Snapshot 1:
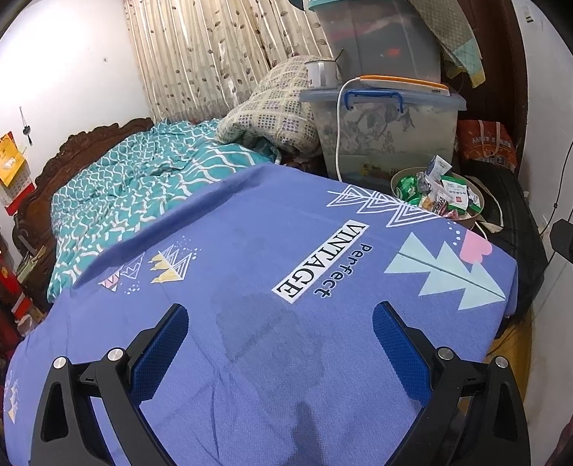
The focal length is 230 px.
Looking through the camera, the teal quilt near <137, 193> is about 33.9 in away.
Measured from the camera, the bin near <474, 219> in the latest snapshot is 12.7 in away.
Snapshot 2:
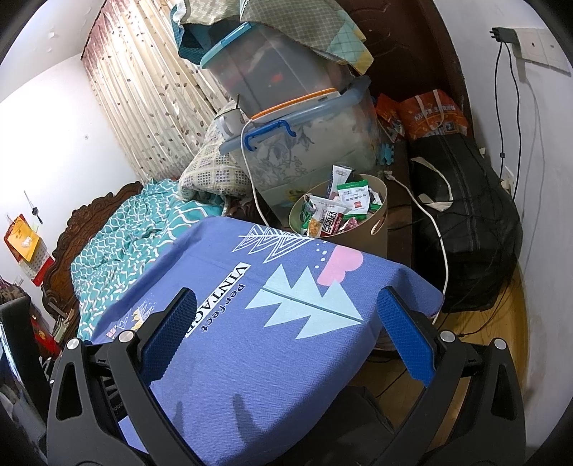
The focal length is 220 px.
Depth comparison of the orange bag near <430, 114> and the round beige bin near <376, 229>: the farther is the orange bag.
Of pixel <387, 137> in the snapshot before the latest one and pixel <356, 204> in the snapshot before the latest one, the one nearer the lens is pixel <356, 204> in the snapshot before the latest one.
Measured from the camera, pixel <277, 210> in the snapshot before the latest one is 17.4 in away.
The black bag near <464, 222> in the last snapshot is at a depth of 18.7 in.
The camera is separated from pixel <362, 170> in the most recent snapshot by 22.4 in.
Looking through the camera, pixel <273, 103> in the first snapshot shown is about 27.0 in away.
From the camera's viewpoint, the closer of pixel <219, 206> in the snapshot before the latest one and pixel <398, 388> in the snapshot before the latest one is pixel <398, 388> in the snapshot before the latest one.
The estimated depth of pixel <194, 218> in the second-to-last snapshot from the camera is 20.2 in.
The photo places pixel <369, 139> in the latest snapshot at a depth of 22.3 in.
